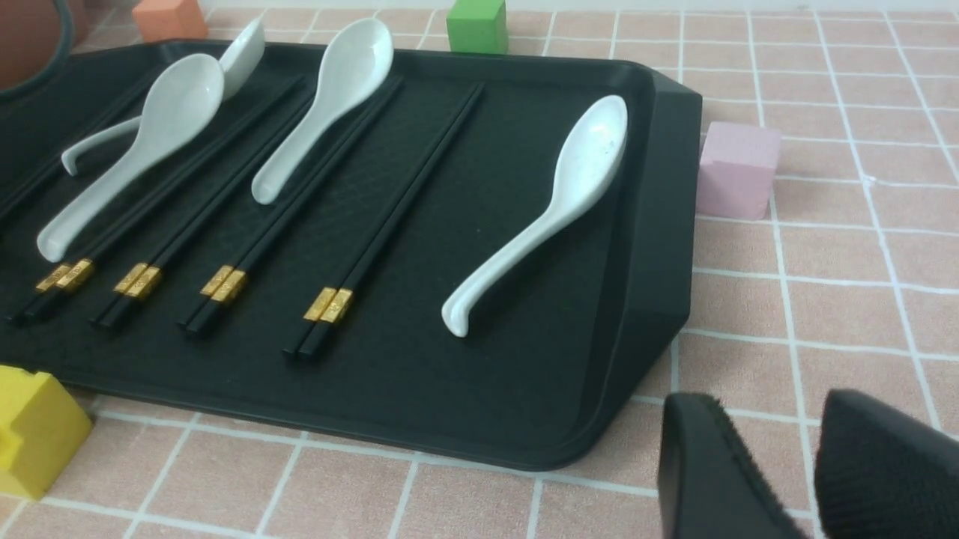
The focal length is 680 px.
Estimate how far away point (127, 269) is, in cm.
36.8
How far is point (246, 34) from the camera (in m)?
0.482
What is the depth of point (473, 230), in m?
0.370
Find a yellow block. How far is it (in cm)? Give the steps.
Pixel: (33, 431)
Opposite edges: (46, 373), (46, 492)
Size in pixels = 492 - 373 = 119 px
True size ~ 5.0 cm
Depth = focal length * true size / size in pixels = 680 * 5.0 / 119 = 28.6 cm
